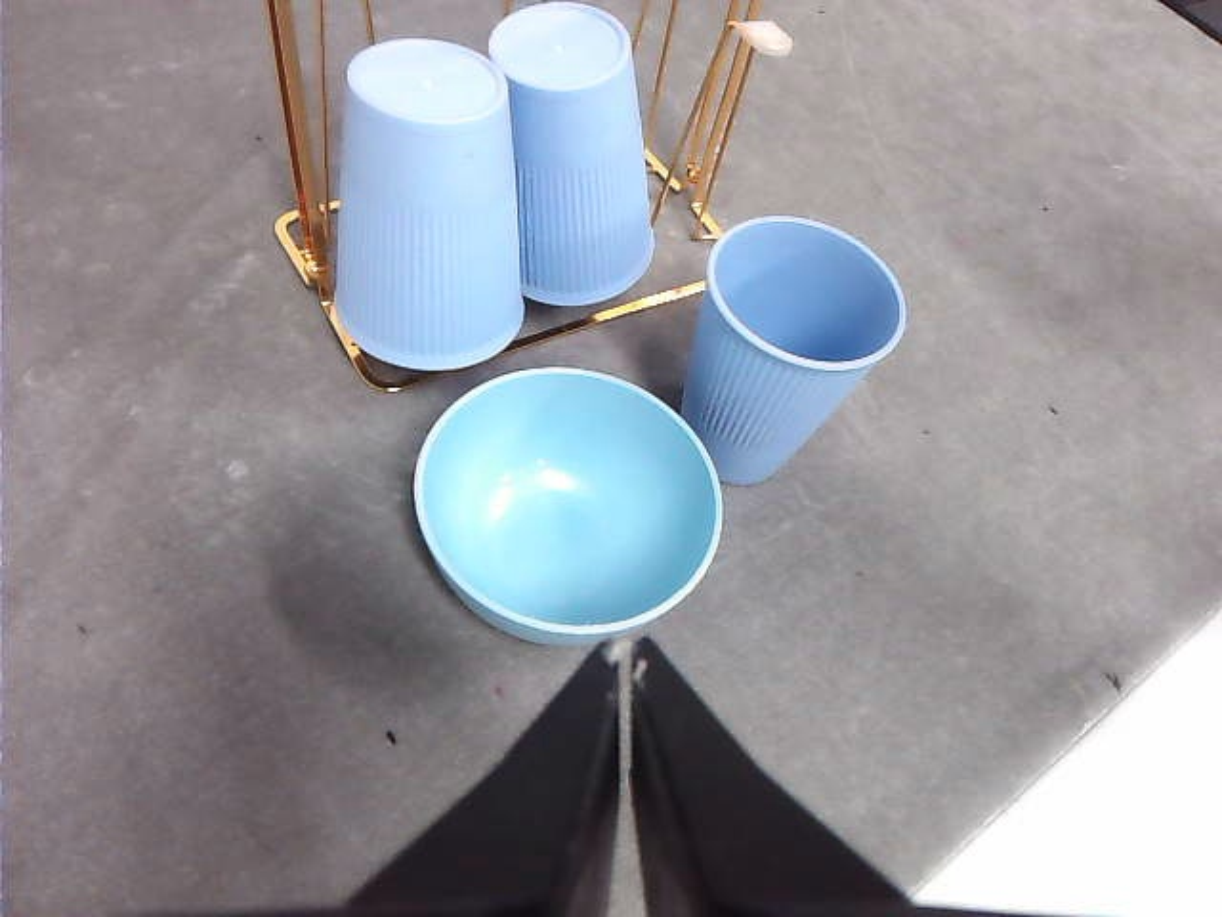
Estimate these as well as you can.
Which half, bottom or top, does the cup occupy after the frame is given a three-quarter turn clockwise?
top
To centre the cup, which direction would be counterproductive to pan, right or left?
left
